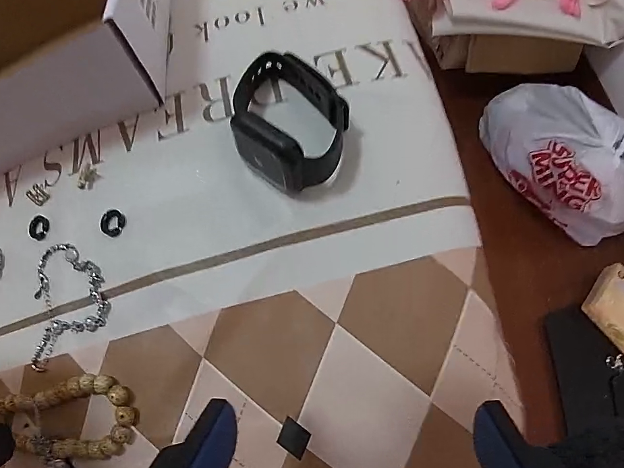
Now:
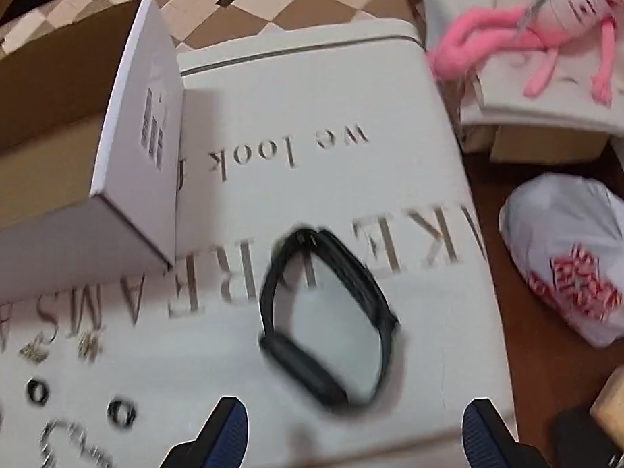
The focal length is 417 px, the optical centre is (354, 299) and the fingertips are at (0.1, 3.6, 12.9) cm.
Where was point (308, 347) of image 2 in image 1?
[272, 123]
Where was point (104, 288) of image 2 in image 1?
[103, 132]
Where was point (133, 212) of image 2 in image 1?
[134, 42]
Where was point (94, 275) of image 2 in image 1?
[95, 122]
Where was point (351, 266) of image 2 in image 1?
[309, 73]
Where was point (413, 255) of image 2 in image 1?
[365, 74]
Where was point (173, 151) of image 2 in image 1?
[164, 25]
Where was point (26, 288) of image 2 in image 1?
[34, 147]
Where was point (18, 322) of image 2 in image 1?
[25, 178]
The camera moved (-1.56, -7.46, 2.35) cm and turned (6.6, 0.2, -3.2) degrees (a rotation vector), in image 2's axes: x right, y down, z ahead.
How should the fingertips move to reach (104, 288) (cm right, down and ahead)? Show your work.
Same point in image 1: (103, 132)
Lens distortion: too large to triangulate
Depth ≈ 17.7 cm
Right of the camera ≈ -12.2 cm
Down from the camera ≈ -0.5 cm
Offset = (right, down, depth) − fingertips = (-12.2, -0.5, 17.7) − (0.1, 3.6, 12.9) = (-12.3, -4.1, 4.8) cm
Between the fingers? no
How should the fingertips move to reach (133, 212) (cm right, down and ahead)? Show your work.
Same point in image 1: (134, 42)
Lens distortion: too large to triangulate
Depth ≈ 13.5 cm
Right of the camera ≈ -8.1 cm
Down from the camera ≈ -3.2 cm
Offset = (right, down, depth) − fingertips = (-8.1, -3.2, 13.5) − (0.1, 3.6, 12.9) = (-8.2, -6.8, 0.6) cm
Between the fingers? no
